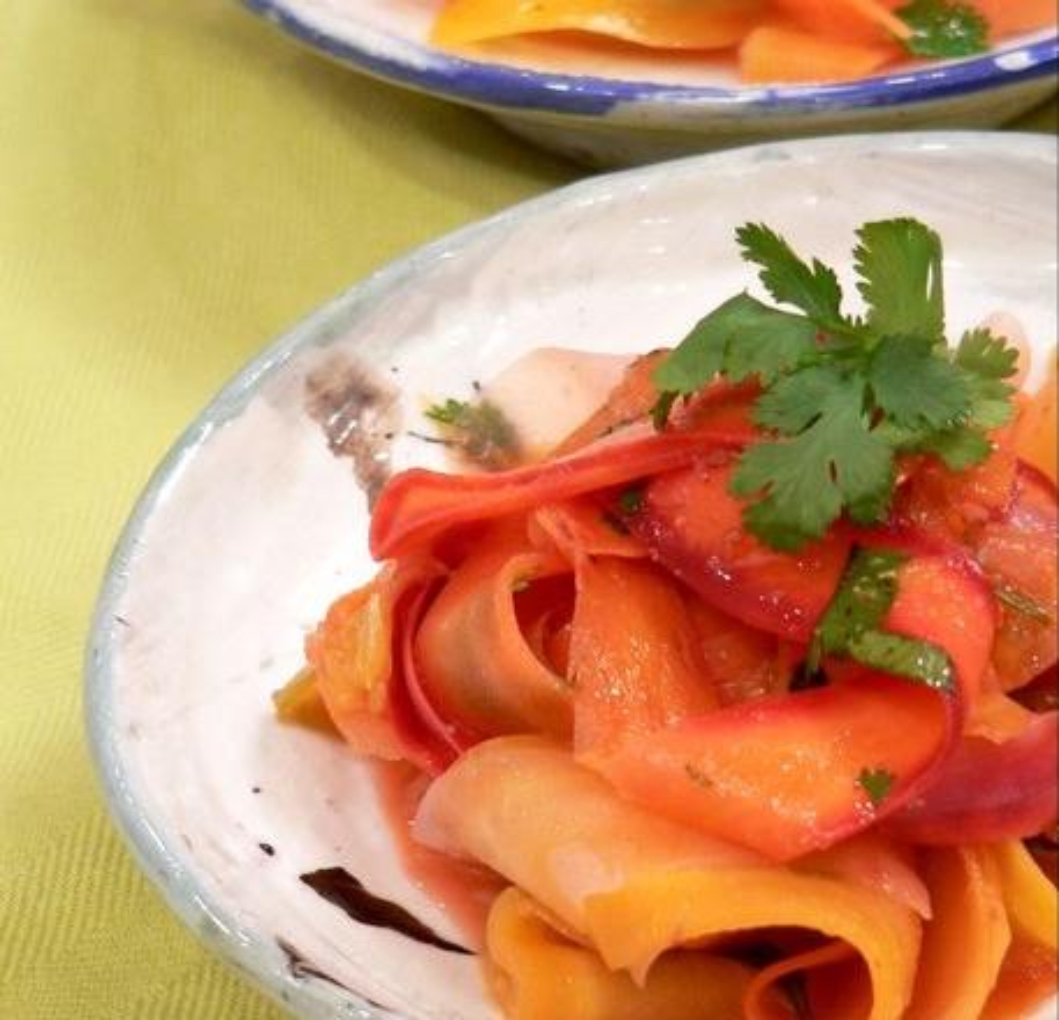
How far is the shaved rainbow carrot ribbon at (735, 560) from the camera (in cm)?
68.6
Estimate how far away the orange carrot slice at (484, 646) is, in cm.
70.0
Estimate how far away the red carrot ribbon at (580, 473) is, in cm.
70.3
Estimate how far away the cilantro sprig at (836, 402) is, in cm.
68.9
